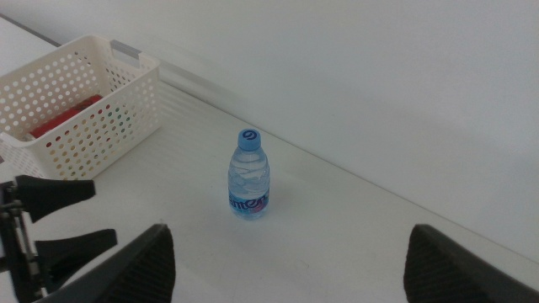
1. Where's the bottle relative to the claw, left or right?
Confirmed: left.
2. How far forward must the end effector still travel before its fingertips come level with the bottle? Give it in cm.
That'd be 39.8 cm.
